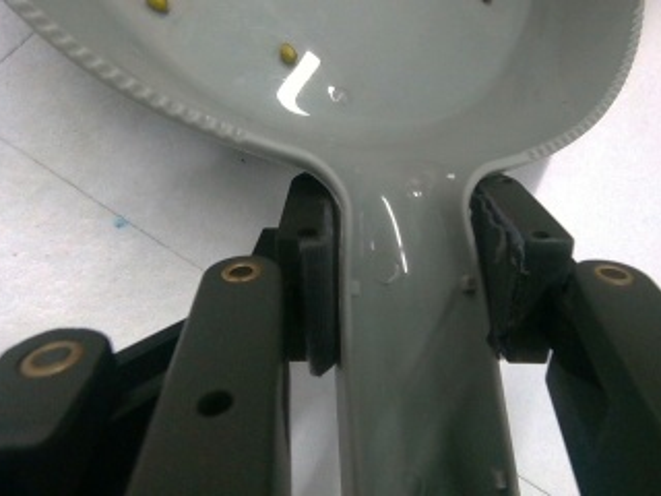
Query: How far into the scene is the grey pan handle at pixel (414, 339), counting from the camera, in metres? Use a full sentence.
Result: Seen from the camera, the grey pan handle at pixel (414, 339) lies at a depth of 0.085 metres.
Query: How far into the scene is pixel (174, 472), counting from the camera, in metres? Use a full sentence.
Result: Seen from the camera, pixel (174, 472) lies at a depth of 0.046 metres.
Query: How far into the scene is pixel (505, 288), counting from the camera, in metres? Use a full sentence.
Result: Seen from the camera, pixel (505, 288) lies at a depth of 0.079 metres.
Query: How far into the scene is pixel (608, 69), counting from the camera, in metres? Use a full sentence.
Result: Seen from the camera, pixel (608, 69) lies at a depth of 0.113 metres.
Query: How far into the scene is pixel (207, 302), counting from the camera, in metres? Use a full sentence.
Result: Seen from the camera, pixel (207, 302) lies at a depth of 0.070 metres.
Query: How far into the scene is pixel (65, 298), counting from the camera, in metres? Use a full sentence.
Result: Seen from the camera, pixel (65, 298) lies at a depth of 0.106 metres.
